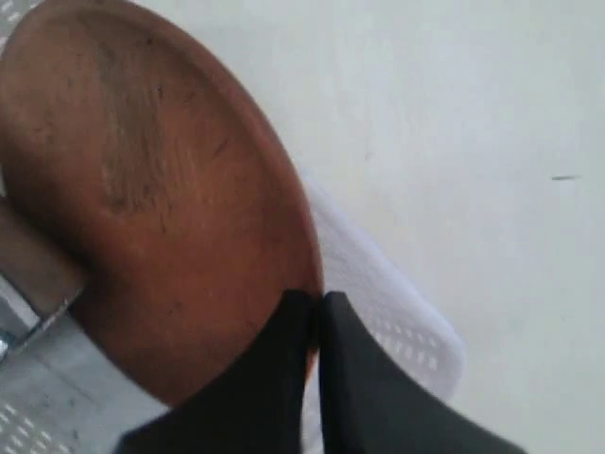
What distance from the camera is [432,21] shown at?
10.94 inches

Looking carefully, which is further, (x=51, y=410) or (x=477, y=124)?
(x=477, y=124)

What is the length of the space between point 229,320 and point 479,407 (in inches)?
8.42

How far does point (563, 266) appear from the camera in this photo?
31.2 centimetres

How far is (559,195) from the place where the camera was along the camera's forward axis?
31.1 cm

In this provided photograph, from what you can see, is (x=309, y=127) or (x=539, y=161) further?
(x=539, y=161)

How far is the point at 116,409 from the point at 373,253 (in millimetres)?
150

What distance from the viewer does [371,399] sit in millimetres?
69

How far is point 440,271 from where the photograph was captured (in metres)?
0.280

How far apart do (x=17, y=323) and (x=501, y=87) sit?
0.929ft

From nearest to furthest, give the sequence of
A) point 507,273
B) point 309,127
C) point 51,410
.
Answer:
point 51,410, point 309,127, point 507,273

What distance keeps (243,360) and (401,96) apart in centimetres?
22.2

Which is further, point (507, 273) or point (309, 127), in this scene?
point (507, 273)

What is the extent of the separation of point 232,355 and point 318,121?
0.144m

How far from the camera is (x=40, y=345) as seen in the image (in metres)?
0.200

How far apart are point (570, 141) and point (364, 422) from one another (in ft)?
1.029

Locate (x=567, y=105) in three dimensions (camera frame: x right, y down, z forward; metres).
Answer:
(0.177, -0.068, 0.313)

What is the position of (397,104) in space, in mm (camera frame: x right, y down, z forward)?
(56, -60, 271)

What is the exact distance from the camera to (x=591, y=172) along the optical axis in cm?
32.1

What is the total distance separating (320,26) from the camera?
0.839 feet

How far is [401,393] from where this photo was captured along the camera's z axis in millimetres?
72

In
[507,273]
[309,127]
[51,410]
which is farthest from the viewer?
[507,273]

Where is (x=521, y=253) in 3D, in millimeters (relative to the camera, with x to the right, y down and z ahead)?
(141, 29, 300)
